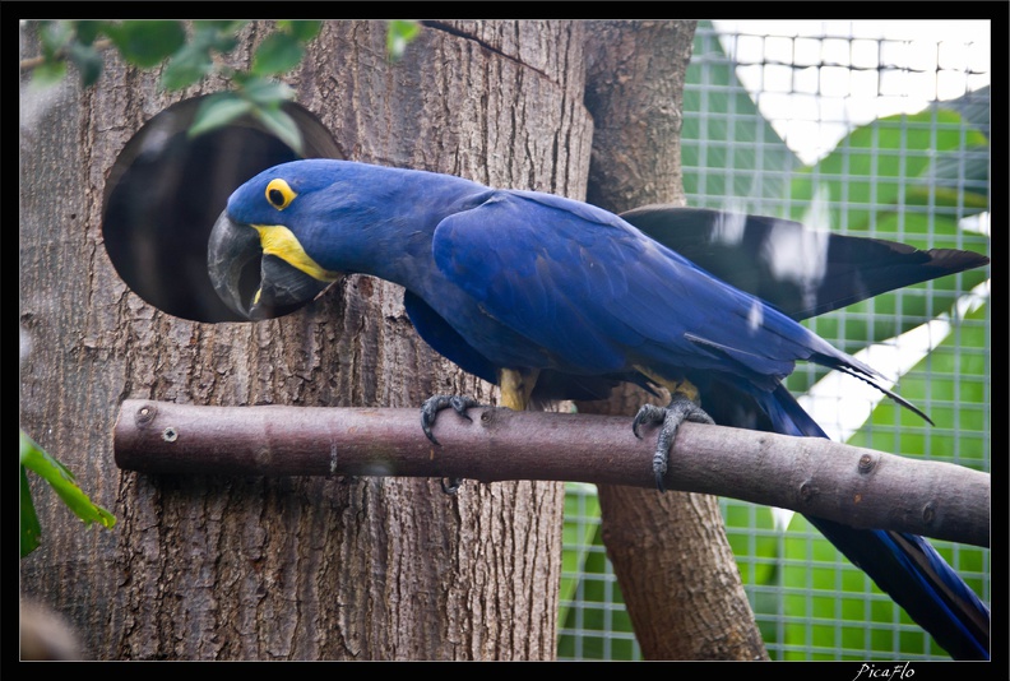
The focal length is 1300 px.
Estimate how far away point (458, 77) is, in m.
1.437
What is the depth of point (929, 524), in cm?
110.6
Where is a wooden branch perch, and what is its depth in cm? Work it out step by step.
Pixel: (568, 457)
Edge pixels: (121, 425), (988, 495)
Span in the image = √((988 - 121)² + (495 - 425)²) = 870 px
True span ≈ 82.0 cm
Depth = focal length · true span / span in the image = 1300 · 82.0 / 870 = 122.5 cm
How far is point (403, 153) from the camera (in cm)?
141.1
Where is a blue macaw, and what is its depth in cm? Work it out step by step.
Pixel: (597, 313)
Edge pixels: (246, 185), (986, 612)
Span in the image = √((986 - 246)² + (612 - 185)²) = 854 px
True span ≈ 85.0 cm
Depth = focal length · true span / span in the image = 1300 · 85.0 / 854 = 129.4 cm
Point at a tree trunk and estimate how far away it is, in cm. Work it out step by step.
Pixel: (300, 358)
Edge pixels: (218, 654), (376, 22)
Span in the image = √((376 - 218)² + (654 - 22)²) = 651 px
True span ≈ 67.6 cm
Depth = focal length · true span / span in the image = 1300 · 67.6 / 651 = 135.0 cm
